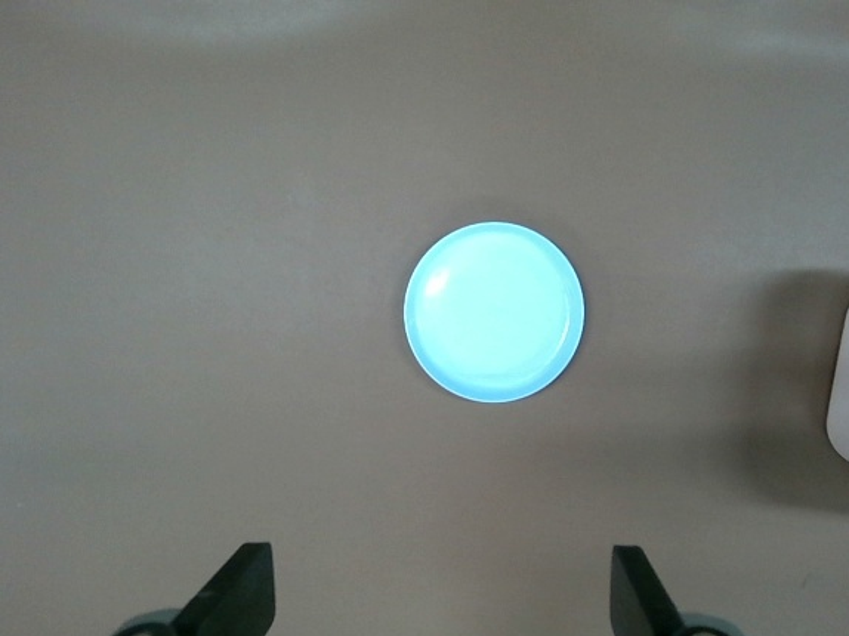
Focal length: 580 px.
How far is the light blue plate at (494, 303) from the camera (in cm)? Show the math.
Real size ≈ 18.5 cm
Edges: (494, 222), (494, 401)
Size in pixels = 401 - 222 = 179 px
Distance = focal length * real size / size in pixels = 580 * 18.5 / 179 = 59.9 cm
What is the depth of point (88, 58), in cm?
59.4
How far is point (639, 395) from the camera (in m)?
0.613
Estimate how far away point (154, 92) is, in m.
0.596
